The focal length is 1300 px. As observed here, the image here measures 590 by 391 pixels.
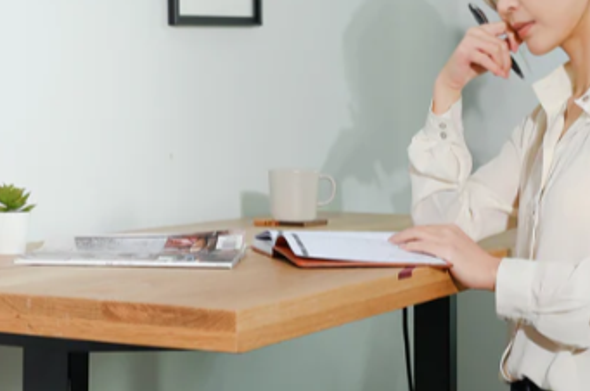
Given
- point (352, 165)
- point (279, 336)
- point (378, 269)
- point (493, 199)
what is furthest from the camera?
point (352, 165)

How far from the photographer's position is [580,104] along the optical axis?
158 cm

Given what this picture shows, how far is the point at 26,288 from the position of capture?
1.27m

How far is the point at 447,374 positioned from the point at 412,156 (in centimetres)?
36

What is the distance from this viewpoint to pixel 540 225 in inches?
63.0

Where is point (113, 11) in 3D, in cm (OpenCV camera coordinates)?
(-29, -29, 203)

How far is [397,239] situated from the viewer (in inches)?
62.9

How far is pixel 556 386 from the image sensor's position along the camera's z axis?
1.54 m

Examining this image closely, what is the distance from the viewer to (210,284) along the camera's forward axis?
1.32m

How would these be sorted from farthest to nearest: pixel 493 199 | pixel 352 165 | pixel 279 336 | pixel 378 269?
1. pixel 352 165
2. pixel 493 199
3. pixel 378 269
4. pixel 279 336

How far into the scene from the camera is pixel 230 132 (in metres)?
2.36

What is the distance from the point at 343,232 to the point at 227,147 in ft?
2.07

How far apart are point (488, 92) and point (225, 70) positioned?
108cm

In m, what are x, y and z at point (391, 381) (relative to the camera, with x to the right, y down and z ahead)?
(0.22, 0.43, 3.00)

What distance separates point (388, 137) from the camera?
294 cm

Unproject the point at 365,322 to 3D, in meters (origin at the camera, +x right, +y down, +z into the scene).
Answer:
(0.16, 0.28, 2.90)

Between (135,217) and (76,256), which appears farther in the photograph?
(135,217)

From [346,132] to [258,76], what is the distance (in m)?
0.39

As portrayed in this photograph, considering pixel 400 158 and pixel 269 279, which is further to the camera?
pixel 400 158

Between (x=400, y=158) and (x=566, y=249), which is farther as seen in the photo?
(x=400, y=158)

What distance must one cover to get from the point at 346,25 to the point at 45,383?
5.17 ft

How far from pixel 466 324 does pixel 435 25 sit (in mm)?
750

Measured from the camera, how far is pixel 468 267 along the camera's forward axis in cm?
155
